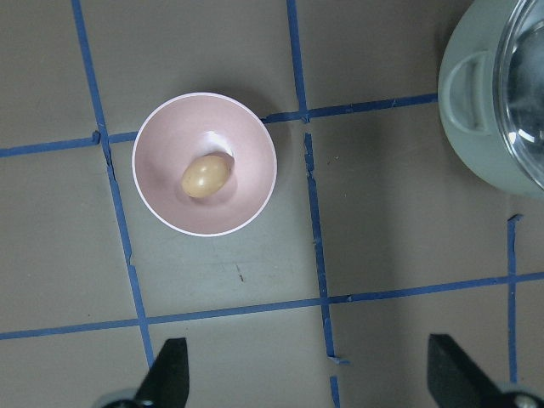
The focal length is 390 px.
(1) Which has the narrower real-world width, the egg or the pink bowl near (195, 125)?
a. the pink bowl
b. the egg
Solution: b.
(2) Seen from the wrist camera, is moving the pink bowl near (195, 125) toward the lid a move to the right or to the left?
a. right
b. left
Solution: a.
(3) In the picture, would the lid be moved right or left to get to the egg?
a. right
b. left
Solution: b.
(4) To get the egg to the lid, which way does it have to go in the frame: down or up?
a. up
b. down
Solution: a.
